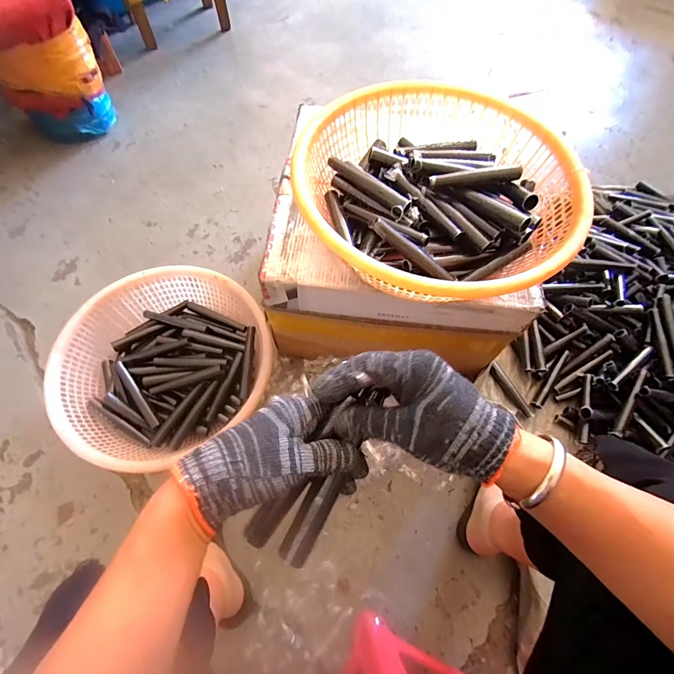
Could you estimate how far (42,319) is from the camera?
82.2 centimetres

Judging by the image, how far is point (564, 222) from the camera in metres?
0.491

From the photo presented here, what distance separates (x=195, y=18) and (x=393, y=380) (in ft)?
5.625

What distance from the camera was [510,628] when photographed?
1.998 feet

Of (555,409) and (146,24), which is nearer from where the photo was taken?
(555,409)

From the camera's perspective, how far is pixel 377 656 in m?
0.480

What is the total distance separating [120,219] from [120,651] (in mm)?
1020

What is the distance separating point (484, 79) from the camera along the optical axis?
1.268 m

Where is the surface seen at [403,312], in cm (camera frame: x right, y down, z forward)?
(11.2, -4.1, 59.0)

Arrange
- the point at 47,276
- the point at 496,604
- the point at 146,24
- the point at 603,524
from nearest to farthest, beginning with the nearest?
the point at 603,524 → the point at 496,604 → the point at 47,276 → the point at 146,24

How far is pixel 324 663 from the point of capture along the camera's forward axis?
57.2 centimetres

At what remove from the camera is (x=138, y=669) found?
191 mm

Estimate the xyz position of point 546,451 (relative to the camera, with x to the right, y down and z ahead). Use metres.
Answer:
(0.141, 0.077, 0.237)

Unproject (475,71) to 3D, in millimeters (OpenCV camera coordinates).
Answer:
(502, -963, 1275)

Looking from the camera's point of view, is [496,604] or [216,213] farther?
[216,213]

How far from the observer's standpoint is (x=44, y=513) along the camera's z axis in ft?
2.173

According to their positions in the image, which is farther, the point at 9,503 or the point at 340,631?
the point at 9,503

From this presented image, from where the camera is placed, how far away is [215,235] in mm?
945

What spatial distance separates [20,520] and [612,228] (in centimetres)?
145.7

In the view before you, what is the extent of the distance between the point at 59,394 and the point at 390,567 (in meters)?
0.685

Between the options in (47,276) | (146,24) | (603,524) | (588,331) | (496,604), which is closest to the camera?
(603,524)

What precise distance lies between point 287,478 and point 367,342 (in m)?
0.475

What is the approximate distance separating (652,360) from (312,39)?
1.476 metres
